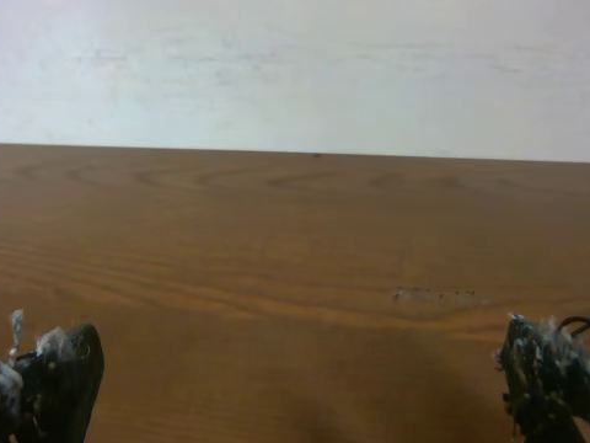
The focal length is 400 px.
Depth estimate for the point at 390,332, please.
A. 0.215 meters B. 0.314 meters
B.
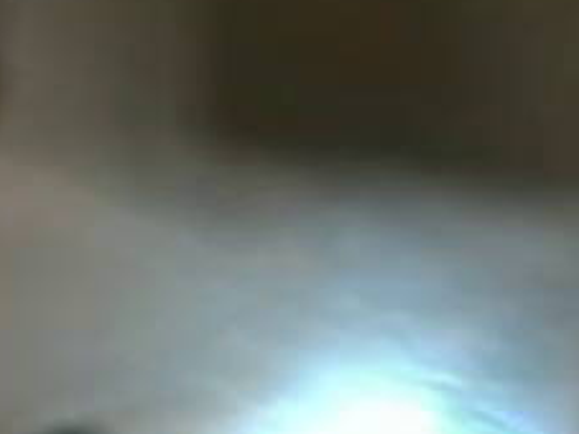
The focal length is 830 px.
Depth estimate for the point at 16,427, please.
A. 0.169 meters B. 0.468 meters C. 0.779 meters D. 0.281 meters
A.
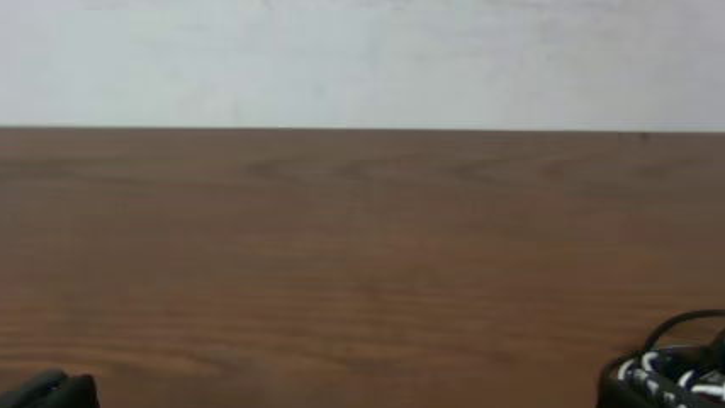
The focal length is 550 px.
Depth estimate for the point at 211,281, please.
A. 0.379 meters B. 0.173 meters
A.
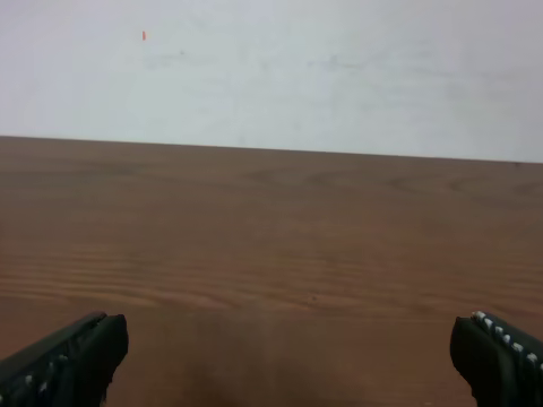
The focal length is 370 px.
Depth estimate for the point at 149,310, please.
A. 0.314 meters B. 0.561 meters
A.
